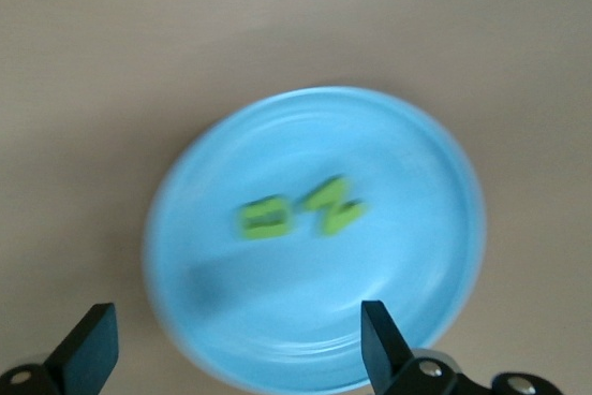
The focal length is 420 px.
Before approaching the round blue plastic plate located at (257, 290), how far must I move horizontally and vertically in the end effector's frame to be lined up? 0.6 centimetres to the right, 3.6 centimetres down.
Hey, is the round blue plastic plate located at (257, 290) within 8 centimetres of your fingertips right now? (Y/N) N.
